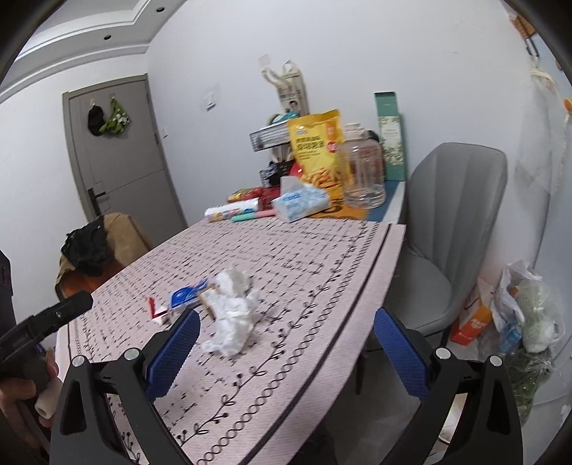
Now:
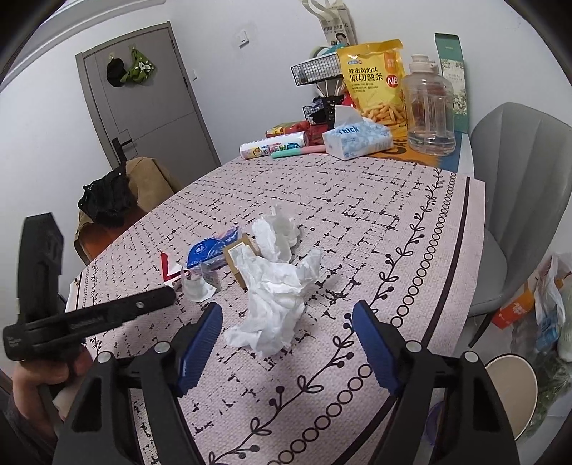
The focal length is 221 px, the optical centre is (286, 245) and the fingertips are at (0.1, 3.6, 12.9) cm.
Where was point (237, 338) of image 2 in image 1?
[210, 348]
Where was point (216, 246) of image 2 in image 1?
[191, 292]
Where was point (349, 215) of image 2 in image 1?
[286, 267]
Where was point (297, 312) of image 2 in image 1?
[248, 330]
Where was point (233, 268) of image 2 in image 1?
[205, 306]
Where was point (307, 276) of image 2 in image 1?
[250, 304]
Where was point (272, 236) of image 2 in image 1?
[231, 283]
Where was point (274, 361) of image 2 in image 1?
[235, 360]
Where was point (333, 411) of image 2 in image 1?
[273, 385]
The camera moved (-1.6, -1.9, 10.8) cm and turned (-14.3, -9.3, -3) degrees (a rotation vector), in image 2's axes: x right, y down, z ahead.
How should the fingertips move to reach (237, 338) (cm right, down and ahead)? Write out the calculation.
In image 1: (210, 348)
Lens distortion: too large to triangulate
Depth by eye ≈ 15.9 cm
Right of the camera ≈ -3.8 cm
Down from the camera ≈ 7.3 cm
From the fingertips = (right, down, depth) - fingertips = (-3.8, 7.3, 15.9) - (0.1, 3.6, 12.9) = (-3.9, 3.7, 3.0) cm
Between the fingers? no
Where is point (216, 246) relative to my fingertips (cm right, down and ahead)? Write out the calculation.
In image 1: (191, 292)
Lens distortion: too large to triangulate
Depth by eye ≈ 25.6 cm
Right of the camera ≈ -8.4 cm
Down from the camera ≈ 0.1 cm
From the fingertips = (right, down, depth) - fingertips = (-8.4, 0.1, 25.6) - (0.1, 3.6, 12.9) = (-8.5, -3.5, 12.7) cm
Between the fingers? no
